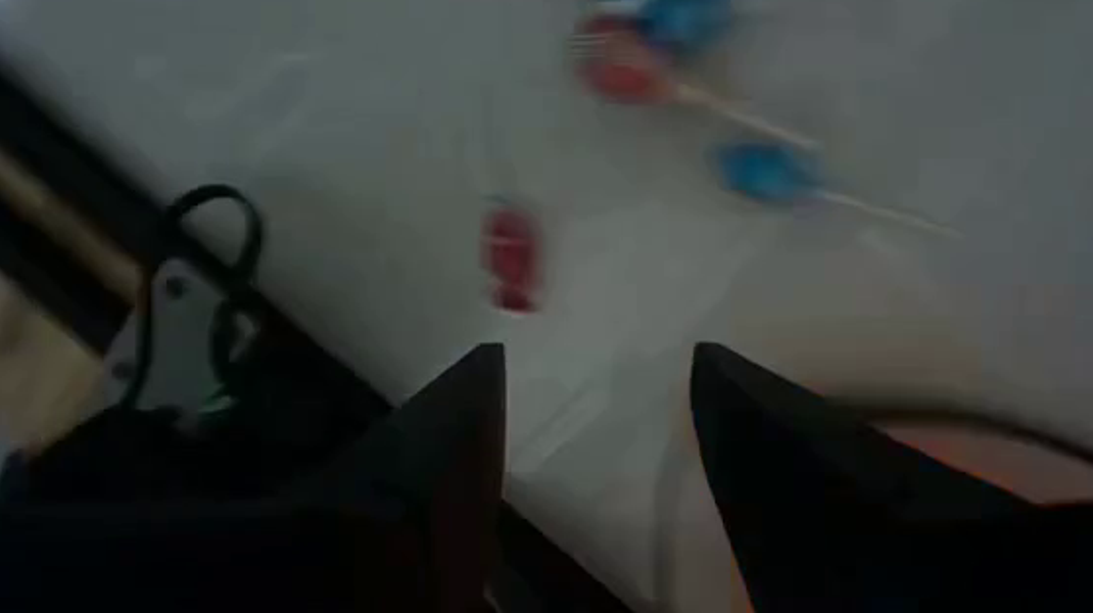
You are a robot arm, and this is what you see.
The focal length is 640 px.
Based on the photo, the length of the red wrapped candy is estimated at 4.5 centimetres.
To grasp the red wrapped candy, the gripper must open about 2.4 centimetres.
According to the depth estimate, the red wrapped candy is 26.7 centimetres from the camera.
